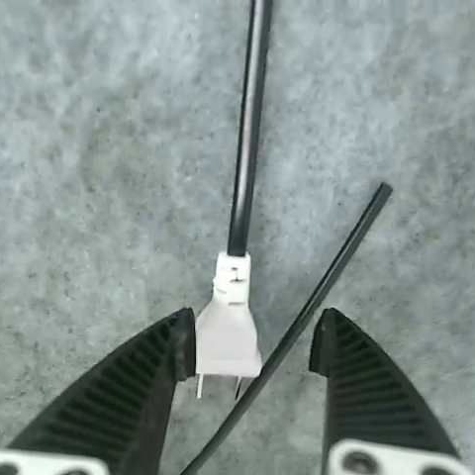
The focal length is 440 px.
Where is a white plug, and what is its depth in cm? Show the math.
Location: (229, 351)
Endpoints: (224, 252), (229, 375)
Size in the image = √((229 - 224)² + (375 - 252)²) = 123 px
Actual size ≈ 3.9 cm
Depth = focal length · actual size / size in the image = 440 · 3.9 / 123 = 14.0 cm
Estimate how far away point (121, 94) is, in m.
0.12
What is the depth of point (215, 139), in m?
0.13
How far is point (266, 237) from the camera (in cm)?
14.1
